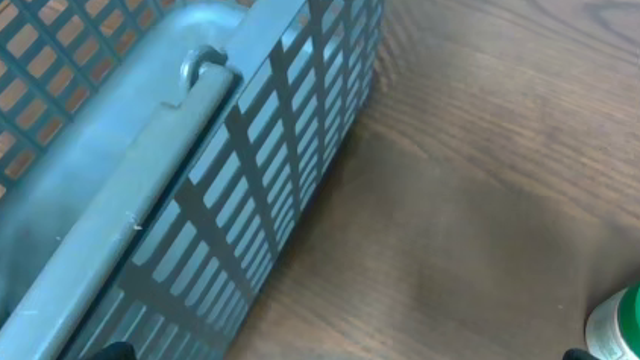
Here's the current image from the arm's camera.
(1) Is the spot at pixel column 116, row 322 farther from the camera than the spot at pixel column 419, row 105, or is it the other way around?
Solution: the spot at pixel column 419, row 105
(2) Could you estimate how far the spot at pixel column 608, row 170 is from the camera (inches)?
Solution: about 16.7 in
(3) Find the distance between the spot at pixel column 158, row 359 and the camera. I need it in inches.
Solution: about 9.1 in
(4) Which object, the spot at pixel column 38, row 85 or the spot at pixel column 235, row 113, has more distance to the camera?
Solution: the spot at pixel column 38, row 85
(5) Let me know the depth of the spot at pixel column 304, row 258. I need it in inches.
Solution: about 16.3 in
